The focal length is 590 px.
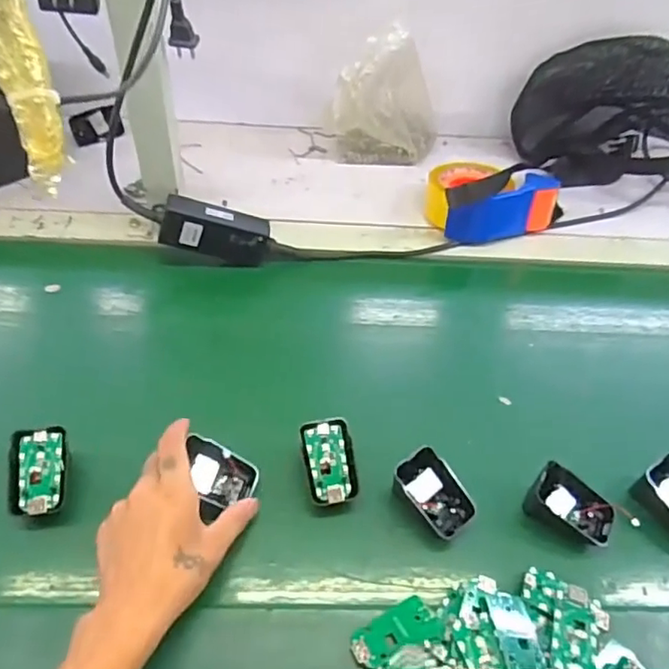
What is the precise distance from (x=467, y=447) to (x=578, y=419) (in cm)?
11.8

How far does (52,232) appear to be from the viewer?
0.698 meters

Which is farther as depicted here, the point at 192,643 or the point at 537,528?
the point at 537,528

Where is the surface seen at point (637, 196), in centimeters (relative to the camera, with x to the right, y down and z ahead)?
(42.7, -19.4, 82.7)

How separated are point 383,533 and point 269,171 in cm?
52.4

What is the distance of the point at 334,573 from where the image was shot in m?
0.461

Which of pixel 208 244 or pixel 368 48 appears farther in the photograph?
pixel 368 48

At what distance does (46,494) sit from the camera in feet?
1.512

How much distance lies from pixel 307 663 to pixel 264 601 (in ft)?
0.170

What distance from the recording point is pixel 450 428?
0.672 m

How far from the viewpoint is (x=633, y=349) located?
2.149 feet

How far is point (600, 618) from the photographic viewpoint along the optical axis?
437 millimetres

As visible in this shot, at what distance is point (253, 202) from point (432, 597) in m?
0.517

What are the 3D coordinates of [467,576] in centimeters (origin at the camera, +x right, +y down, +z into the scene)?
(10.4, 19.0, 46.1)

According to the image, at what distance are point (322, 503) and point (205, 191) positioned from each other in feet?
1.501

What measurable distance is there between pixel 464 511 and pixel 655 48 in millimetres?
640

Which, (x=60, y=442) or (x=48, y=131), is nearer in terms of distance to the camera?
(x=48, y=131)

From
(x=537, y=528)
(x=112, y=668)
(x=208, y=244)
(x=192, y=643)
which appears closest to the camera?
(x=112, y=668)

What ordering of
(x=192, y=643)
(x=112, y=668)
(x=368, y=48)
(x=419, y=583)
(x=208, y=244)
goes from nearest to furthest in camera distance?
(x=112, y=668), (x=192, y=643), (x=419, y=583), (x=208, y=244), (x=368, y=48)

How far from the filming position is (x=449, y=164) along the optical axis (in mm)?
772

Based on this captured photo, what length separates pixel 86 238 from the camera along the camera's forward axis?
2.261 feet

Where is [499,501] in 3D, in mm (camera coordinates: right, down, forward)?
(151, 153, 535)

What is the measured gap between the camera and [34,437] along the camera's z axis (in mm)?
481
